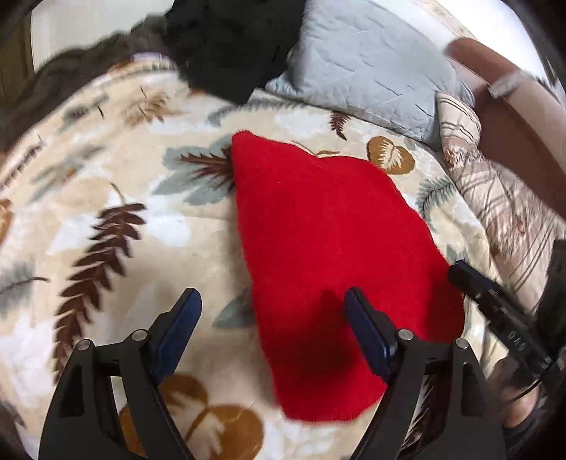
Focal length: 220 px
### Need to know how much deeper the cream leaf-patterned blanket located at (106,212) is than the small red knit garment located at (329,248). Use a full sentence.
The range offset of the cream leaf-patterned blanket located at (106,212) beyond the small red knit garment located at (329,248) is 3.2cm.

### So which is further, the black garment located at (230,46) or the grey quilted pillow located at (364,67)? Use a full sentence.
Given the black garment located at (230,46) and the grey quilted pillow located at (364,67), the farther one from the lens is the grey quilted pillow.

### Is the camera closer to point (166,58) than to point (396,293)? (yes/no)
no

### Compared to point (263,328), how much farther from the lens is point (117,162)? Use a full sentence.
Seen from the camera, point (117,162) lies further off than point (263,328) by about 8.7cm.

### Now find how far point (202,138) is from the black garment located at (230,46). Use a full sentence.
The real-world distance between the black garment located at (230,46) and point (202,138) is approximately 21.5cm.

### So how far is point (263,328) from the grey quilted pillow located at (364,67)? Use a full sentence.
Taking depth into account, point (263,328) and the grey quilted pillow located at (364,67) are 50.7cm apart.

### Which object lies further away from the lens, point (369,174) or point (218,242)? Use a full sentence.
Of point (369,174) and point (218,242), the one with the larger depth is point (369,174).

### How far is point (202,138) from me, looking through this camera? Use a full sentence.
From where the picture was taken, point (202,138) is about 27.5cm away.

